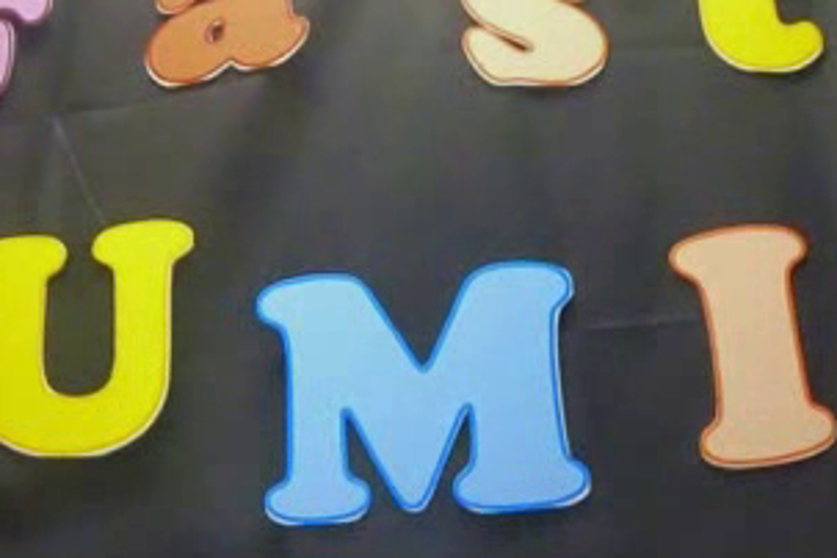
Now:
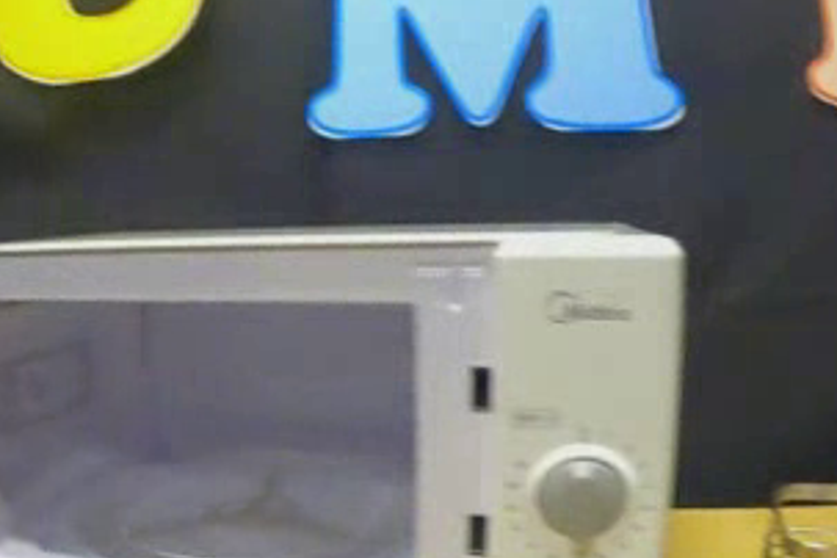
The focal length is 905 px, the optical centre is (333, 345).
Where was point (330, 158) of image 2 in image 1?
[284, 541]
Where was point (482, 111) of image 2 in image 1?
[415, 500]
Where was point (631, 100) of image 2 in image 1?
[544, 483]
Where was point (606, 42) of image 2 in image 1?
[523, 432]
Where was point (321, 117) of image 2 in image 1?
[276, 507]
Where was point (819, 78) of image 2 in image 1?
[709, 444]
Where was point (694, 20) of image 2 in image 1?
[601, 399]
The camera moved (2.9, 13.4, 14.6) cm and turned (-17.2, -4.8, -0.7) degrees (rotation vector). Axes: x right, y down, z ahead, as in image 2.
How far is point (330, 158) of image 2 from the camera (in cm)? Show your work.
Match in image 1: (284, 541)
Lens distortion: too large to triangulate
Estimated depth ~ 82.4 cm
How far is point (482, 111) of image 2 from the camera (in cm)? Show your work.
Match in image 1: (415, 500)
Lens distortion: too large to triangulate
Estimated depth ~ 78.5 cm
